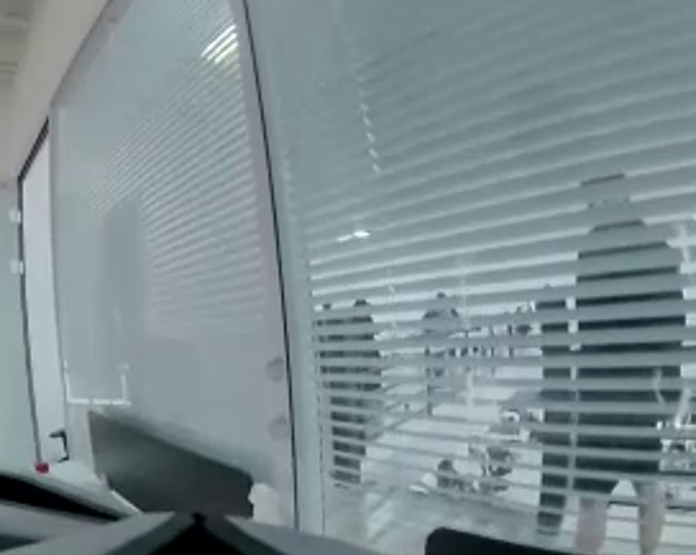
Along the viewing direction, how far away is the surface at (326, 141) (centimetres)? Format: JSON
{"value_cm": 51.4}
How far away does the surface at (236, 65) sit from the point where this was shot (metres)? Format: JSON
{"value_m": 0.613}
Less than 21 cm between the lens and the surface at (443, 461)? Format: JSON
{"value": false}
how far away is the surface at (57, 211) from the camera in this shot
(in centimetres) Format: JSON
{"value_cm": 116.3}
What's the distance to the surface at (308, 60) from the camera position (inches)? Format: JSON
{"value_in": 20.8}
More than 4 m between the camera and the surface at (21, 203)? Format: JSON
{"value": false}
